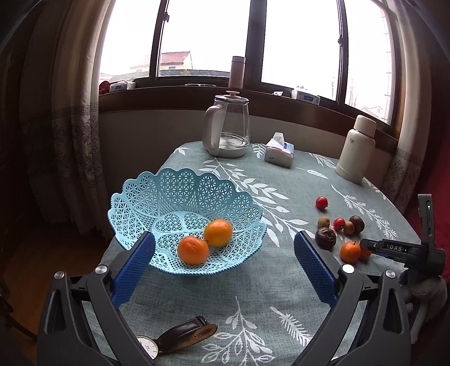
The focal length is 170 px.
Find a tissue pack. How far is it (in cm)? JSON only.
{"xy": [278, 150], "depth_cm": 51.8}
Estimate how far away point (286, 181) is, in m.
0.434
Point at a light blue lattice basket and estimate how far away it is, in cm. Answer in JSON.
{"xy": [174, 205], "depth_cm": 29.5}
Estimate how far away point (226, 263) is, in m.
0.192
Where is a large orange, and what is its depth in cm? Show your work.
Pixel: (218, 233)
Endpoints: (209, 223), (227, 242)
Size in the image = √((227 − 209)² + (242 − 223)²) = 26 px
Physical size ≈ 3.6 cm
Depth = focal length × physical size ÷ size in the image = 170 × 3.6 ÷ 26 = 23.5 cm
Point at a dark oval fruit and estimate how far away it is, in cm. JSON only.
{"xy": [357, 221], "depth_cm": 27.5}
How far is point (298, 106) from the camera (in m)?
0.694
